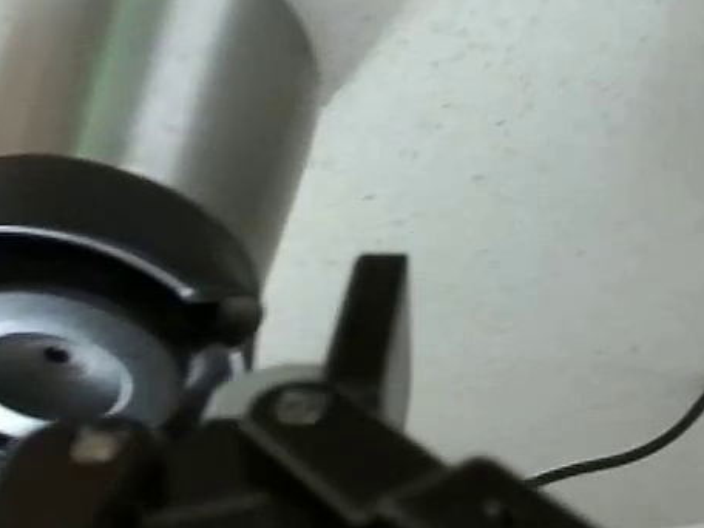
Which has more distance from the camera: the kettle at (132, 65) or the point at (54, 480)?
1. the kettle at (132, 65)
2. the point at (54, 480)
1

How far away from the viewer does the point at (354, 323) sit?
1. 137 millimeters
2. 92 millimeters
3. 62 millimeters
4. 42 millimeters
1

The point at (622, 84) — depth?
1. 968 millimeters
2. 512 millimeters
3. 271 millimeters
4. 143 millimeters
2

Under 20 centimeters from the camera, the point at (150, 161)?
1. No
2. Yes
1

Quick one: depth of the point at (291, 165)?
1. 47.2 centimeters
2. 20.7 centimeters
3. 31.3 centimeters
1

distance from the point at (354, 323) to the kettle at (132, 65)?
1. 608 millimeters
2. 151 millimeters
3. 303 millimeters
3

